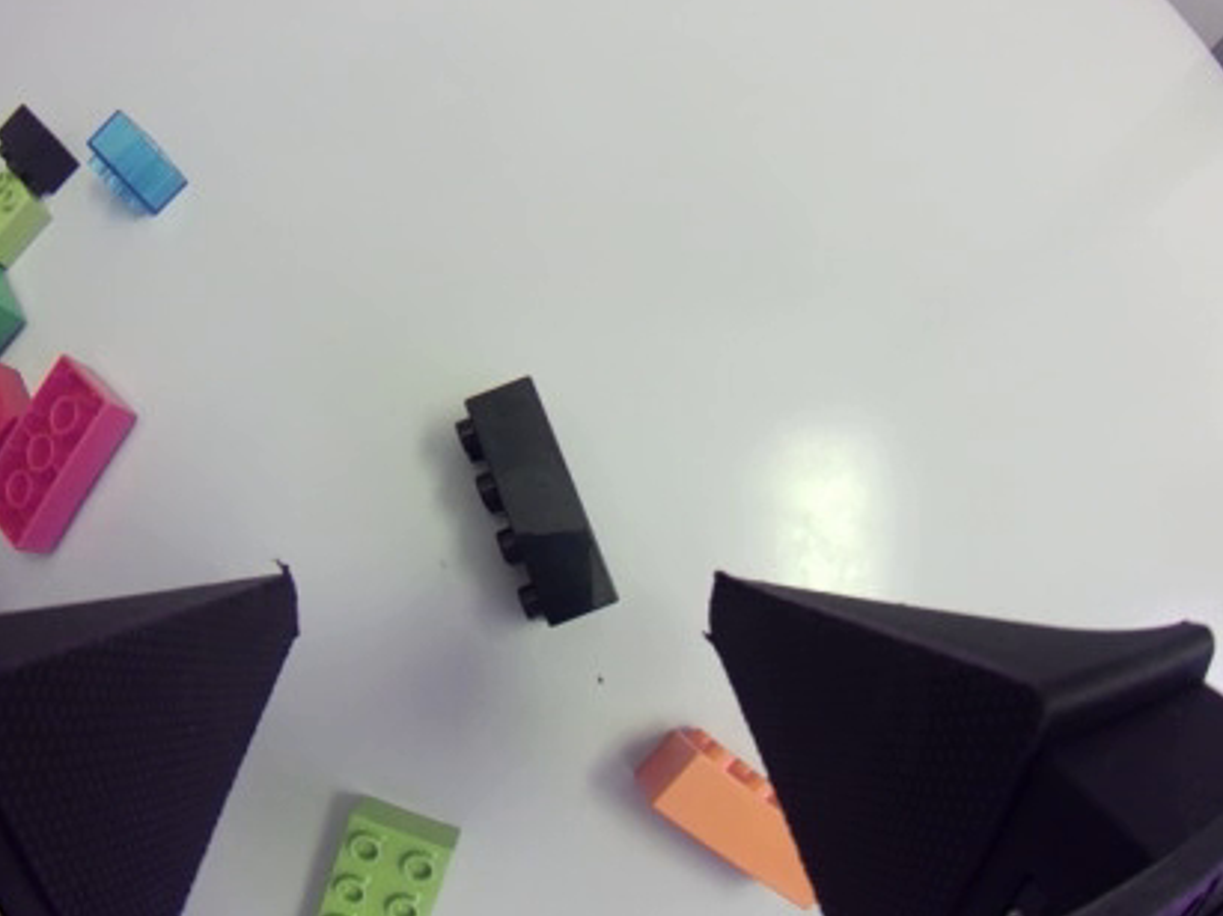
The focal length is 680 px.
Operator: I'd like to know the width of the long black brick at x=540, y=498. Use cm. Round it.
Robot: The width across the long black brick at x=540, y=498 works out to 2 centimetres.
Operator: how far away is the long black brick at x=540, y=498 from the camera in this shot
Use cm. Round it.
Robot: The z-distance from the camera to the long black brick at x=540, y=498 is 17 centimetres.
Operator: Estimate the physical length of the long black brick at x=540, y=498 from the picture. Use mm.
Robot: Lengthwise, the long black brick at x=540, y=498 comes in at around 62 millimetres.
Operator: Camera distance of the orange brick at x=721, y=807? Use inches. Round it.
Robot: From the lens, the orange brick at x=721, y=807 is about 6 inches away.
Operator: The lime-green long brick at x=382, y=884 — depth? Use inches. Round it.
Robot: The lime-green long brick at x=382, y=884 is at a depth of 6 inches.
